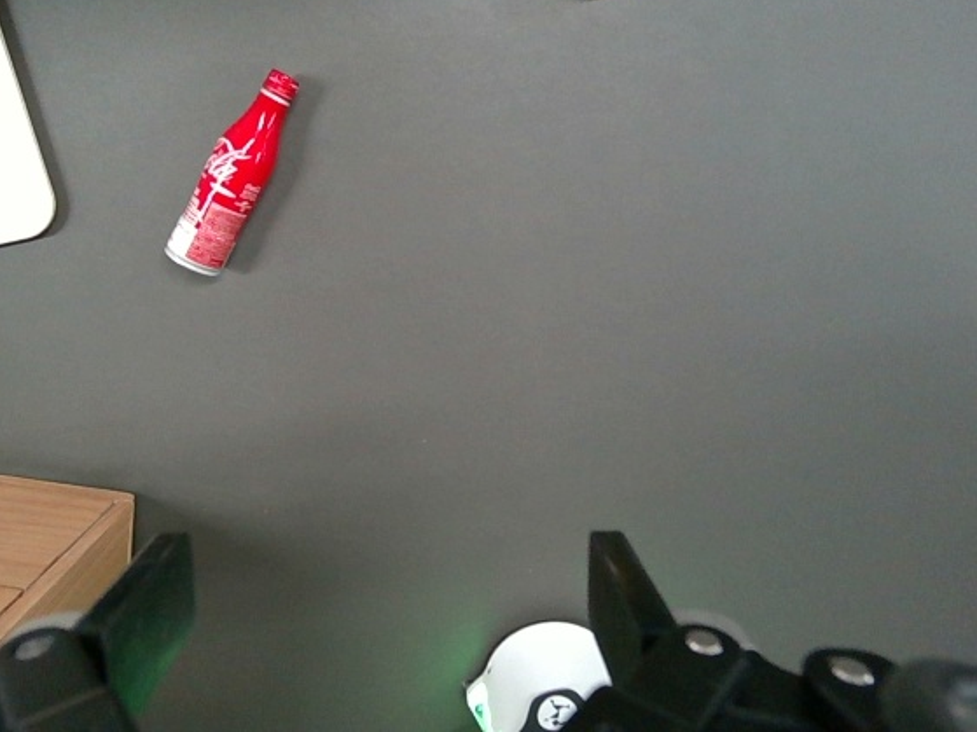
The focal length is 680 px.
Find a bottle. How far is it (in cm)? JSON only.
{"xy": [240, 163], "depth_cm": 57.2}
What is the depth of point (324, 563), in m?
0.700
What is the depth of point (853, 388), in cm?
66.6
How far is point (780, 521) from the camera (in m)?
0.695
